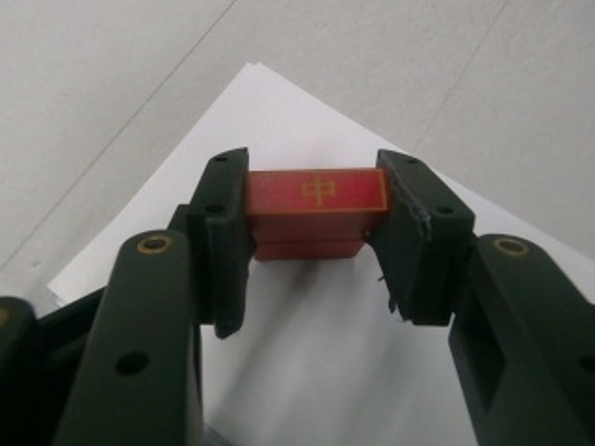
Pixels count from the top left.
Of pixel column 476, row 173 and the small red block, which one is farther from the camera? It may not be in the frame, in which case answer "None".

pixel column 476, row 173

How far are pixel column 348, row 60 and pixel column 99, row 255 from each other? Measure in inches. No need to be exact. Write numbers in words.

four inches

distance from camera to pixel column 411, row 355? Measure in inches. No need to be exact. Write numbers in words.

five inches

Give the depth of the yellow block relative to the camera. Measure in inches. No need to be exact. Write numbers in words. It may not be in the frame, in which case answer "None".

None

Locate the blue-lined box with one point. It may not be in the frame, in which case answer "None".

None

